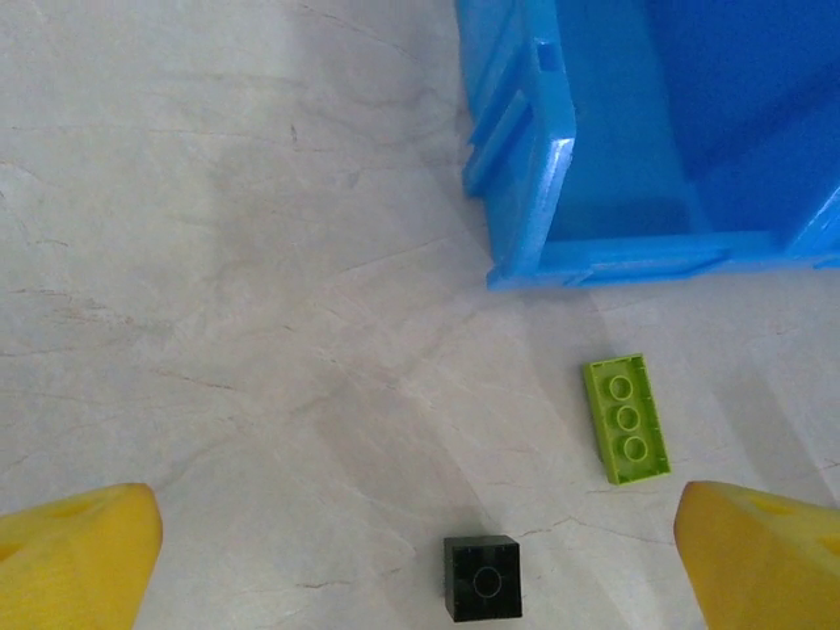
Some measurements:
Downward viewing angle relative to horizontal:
75°
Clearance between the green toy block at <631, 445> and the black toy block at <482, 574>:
6.2 centimeters
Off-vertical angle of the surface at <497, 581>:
87°
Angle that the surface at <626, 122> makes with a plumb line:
89°
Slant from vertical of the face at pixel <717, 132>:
1°
